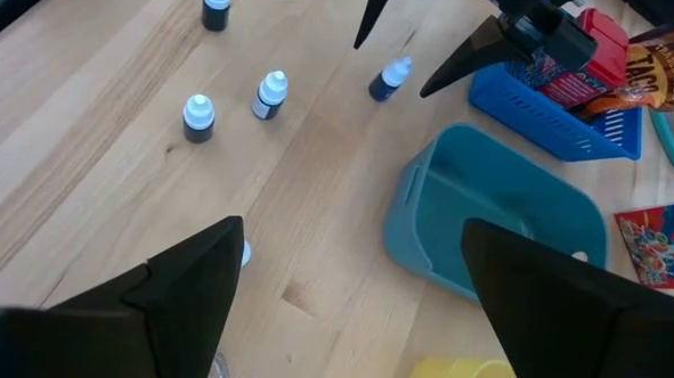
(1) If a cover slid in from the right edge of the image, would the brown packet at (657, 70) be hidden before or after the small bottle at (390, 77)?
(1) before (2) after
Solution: 1
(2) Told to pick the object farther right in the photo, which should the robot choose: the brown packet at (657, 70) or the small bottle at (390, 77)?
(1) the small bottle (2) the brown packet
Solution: 2
